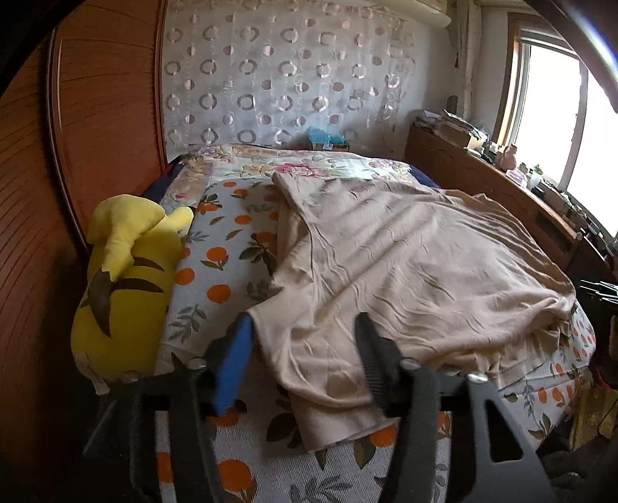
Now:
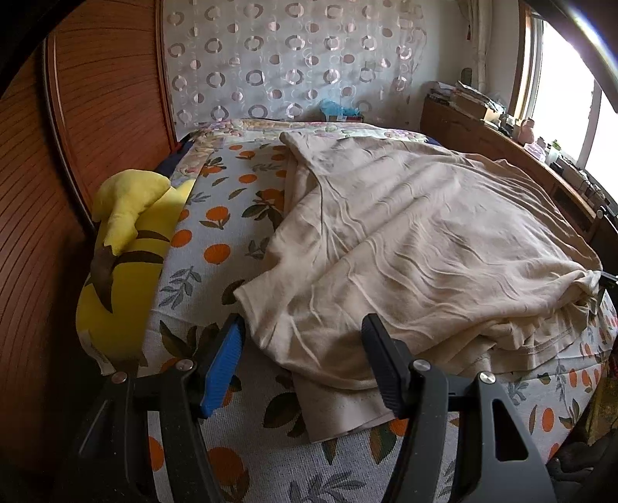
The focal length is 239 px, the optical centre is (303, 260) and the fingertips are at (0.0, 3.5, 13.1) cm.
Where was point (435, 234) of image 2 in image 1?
[411, 276]
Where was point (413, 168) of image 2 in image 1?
[394, 210]
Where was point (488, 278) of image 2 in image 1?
[456, 315]
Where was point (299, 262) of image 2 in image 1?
[293, 303]
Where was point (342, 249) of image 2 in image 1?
[329, 294]
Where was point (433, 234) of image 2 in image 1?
[410, 276]
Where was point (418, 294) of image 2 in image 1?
[392, 330]
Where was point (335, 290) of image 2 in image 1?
[323, 328]
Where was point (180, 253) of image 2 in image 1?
[185, 291]
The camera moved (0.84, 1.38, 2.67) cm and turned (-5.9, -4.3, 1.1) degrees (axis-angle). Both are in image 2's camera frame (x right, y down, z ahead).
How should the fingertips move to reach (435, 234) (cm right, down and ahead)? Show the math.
Match in image 1: (411, 276)
Lens distortion: too large to triangulate
Estimated depth ≈ 18.0 cm
Right of the camera ≈ 11.2 cm
Down from the camera ≈ -2.2 cm
From the fingertips = (right, down, depth) - fingertips = (11.2, -2.2, 18.0) - (0.0, 3.5, 13.1) = (11.2, -5.7, 4.9) cm
Between the fingers? no
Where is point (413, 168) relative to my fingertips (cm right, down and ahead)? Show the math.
Match in image 1: (394, 210)
Lens distortion: too large to triangulate
Estimated depth ≈ 25.8 cm
Right of the camera ≈ 13.6 cm
Down from the camera ≈ -11.3 cm
From the fingertips = (right, down, depth) - fingertips = (13.6, -11.3, 25.8) - (0.0, 3.5, 13.1) = (13.6, -14.8, 12.7) cm
Between the fingers? no
